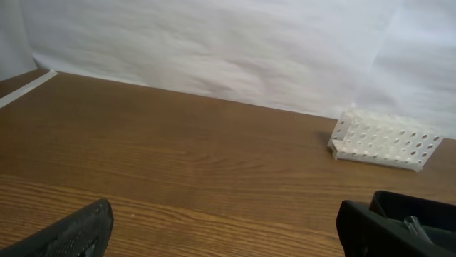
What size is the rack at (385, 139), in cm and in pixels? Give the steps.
Physical size ~ 19.8 cm
Edge pixels: (333, 131), (436, 148)
Size in the image = sqrt((436 - 333)**2 + (148 - 131)**2) = 104 px
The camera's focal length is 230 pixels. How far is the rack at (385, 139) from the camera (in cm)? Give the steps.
Distance = focal length * physical size / size in the image = 230 * 19.8 / 104 = 43.8 cm
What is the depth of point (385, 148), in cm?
45.1
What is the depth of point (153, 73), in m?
0.628
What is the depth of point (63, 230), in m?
0.072
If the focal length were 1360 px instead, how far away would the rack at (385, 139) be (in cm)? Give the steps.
Distance = focal length * physical size / size in the image = 1360 * 19.8 / 104 = 258.9 cm
